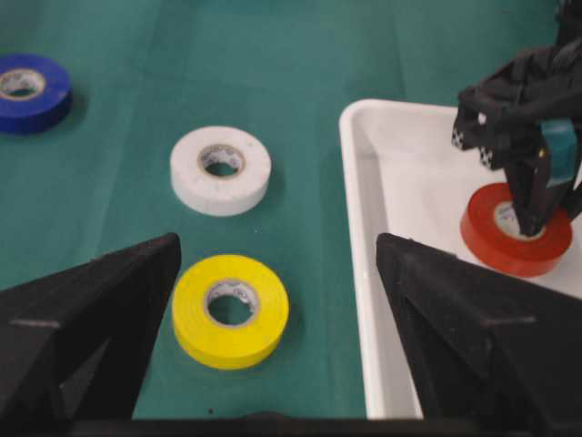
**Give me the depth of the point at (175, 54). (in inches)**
20.7 inches

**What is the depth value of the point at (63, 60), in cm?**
49.8 centimeters

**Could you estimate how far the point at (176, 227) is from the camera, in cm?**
41.3 centimeters

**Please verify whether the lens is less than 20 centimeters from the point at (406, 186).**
No

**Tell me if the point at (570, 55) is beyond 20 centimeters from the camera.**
Yes

